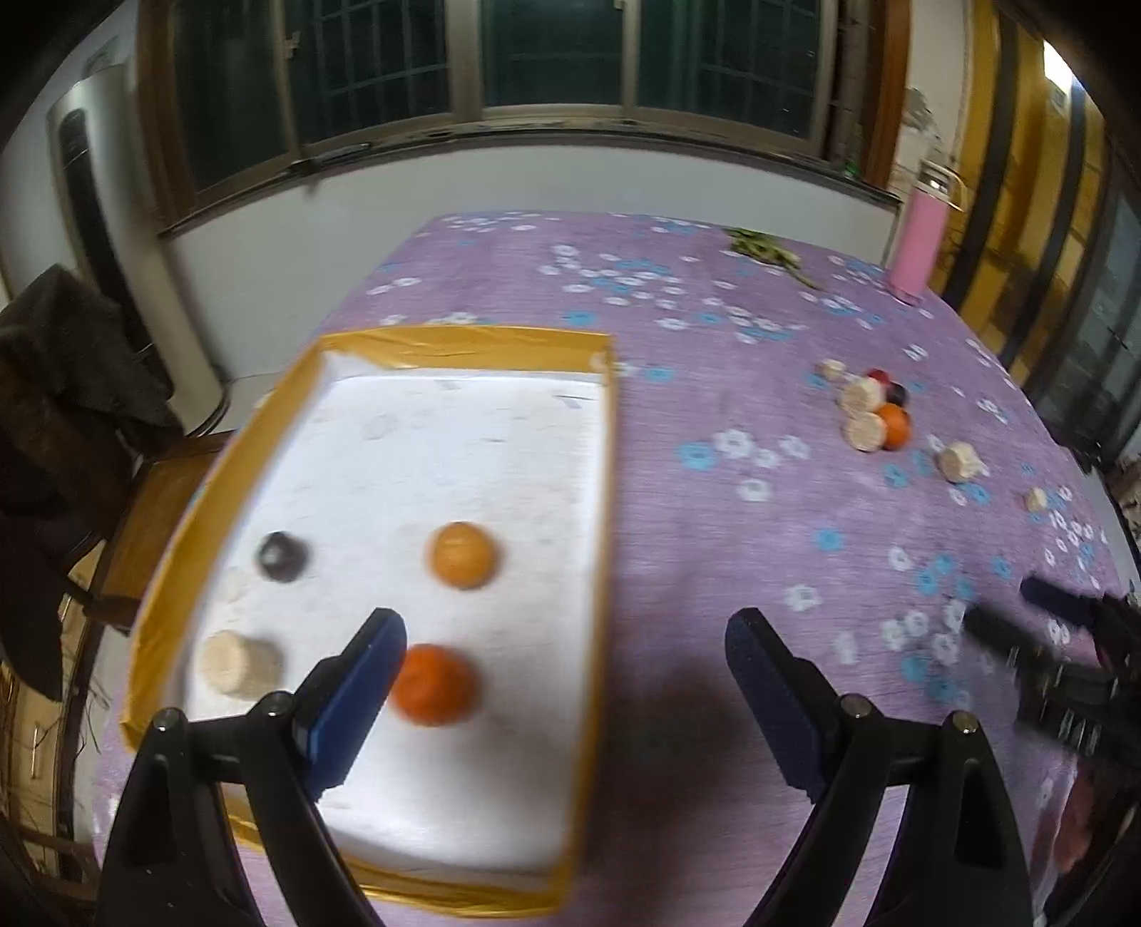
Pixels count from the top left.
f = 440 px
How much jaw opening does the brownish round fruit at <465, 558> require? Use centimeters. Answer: 3.1 centimeters
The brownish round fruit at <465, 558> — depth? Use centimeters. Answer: 19.0 centimeters
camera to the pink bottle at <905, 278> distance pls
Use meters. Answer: 0.446 meters
